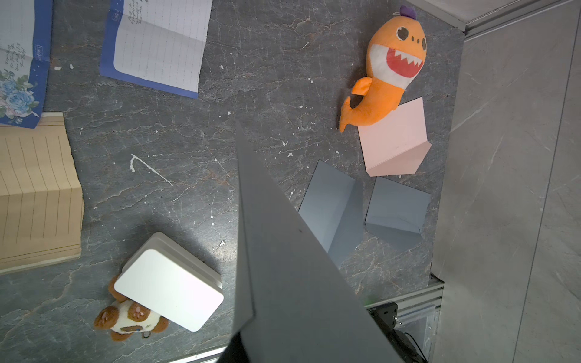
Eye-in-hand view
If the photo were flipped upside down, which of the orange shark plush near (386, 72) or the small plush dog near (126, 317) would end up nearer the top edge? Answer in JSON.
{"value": "the small plush dog"}
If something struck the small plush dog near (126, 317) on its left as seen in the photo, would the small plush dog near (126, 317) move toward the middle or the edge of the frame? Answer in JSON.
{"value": "the middle"}
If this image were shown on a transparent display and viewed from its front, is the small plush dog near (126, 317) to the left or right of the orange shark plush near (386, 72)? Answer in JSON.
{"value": "left"}
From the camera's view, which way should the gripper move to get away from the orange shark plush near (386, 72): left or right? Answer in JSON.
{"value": "left"}
